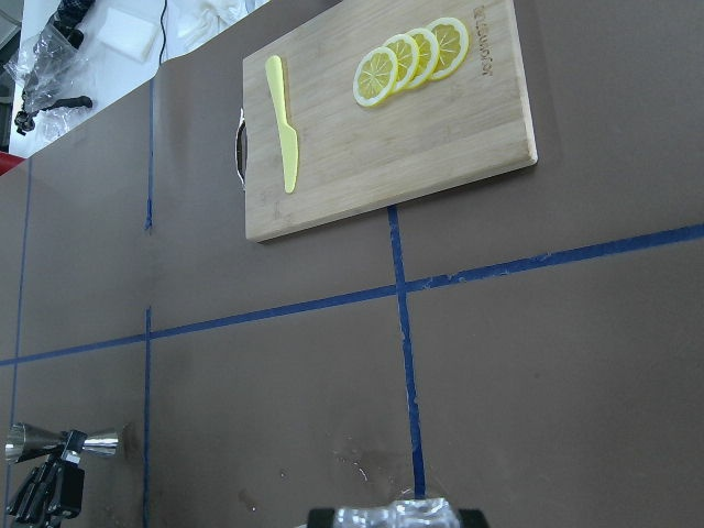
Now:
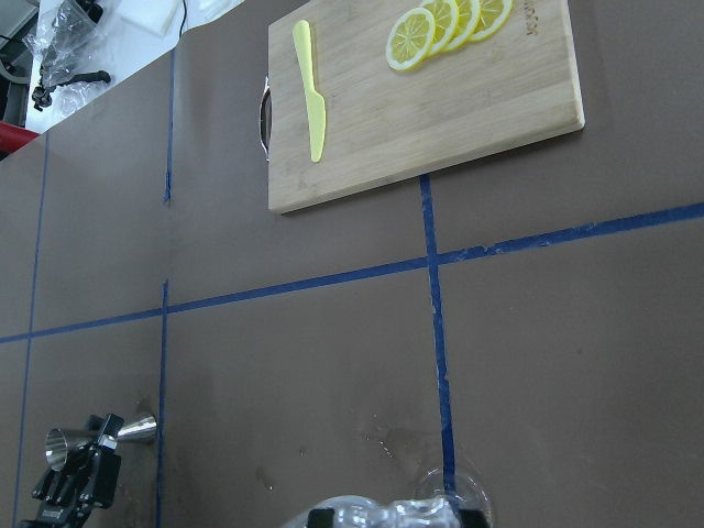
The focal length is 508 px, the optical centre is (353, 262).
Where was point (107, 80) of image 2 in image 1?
[89, 106]
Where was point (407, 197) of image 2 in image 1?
[376, 227]
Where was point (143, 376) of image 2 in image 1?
[128, 401]
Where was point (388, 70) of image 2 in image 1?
[356, 106]
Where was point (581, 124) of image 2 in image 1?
[534, 160]
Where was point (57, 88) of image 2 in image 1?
[40, 113]
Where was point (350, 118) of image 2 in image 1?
[321, 151]
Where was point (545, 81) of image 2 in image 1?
[499, 120]
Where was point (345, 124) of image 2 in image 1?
[317, 157]
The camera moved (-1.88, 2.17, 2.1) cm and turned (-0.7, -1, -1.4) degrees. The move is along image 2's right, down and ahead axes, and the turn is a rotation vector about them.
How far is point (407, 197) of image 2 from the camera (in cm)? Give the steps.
In image 1: (376, 227)
Lens distortion: small
Corrected for the turn = (376, 227) rotated by (0.7, 1, 1.4) degrees = (386, 221)
Parallax in y = 221 - 197 = 24 px
Pixels from centre = 221 - 262 = -41 px
Depth = (focal length · move down - pixels from centre · move ahead) / parallax = (508 · 2.17 - (-41) · 2.1) / 24 = (1102.36 - (-86.1)) / 24 = 1188.46 / 24 = 49.5 cm
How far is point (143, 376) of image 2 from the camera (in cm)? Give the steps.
In image 1: (128, 401)
Lens distortion: small
Corrected for the turn = (128, 401) rotated by (0.7, 1, 1.4) degrees = (136, 388)
Parallax in y = 388 - 376 = 12 px
Pixels from centre = 388 - 262 = 126 px
Depth = (focal length · move down - pixels from centre · move ahead) / parallax = (508 · 2.17 - 126 · 2.1) / 12 = (1102.36 - 264.6) / 12 = 837.76 / 12 = 69.8 cm
